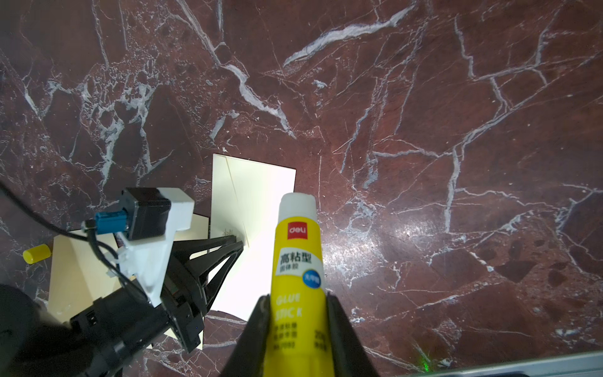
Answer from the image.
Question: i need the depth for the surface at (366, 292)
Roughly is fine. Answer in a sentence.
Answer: Looking through the camera, the surface at (366, 292) is about 10 inches away.

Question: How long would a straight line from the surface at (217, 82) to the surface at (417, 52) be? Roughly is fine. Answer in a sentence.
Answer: The surface at (217, 82) and the surface at (417, 52) sit about 9 inches from each other.

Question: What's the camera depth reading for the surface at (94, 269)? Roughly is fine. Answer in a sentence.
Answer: The surface at (94, 269) lies at roughly 15 inches from the camera.

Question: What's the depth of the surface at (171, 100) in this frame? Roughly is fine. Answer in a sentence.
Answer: Judging by eye, the surface at (171, 100) is 11 inches from the camera.

